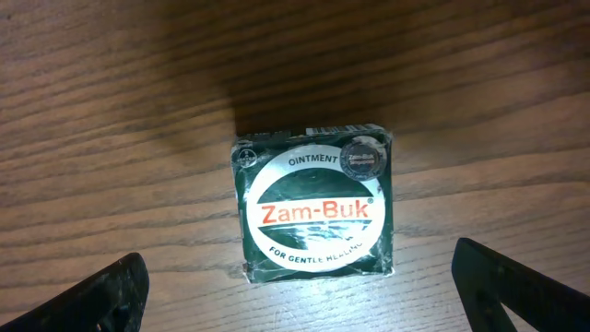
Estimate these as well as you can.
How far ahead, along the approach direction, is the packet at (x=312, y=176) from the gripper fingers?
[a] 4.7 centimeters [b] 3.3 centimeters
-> b
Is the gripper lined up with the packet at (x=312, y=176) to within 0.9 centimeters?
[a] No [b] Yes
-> a
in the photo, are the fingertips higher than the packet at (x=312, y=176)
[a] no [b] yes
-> a
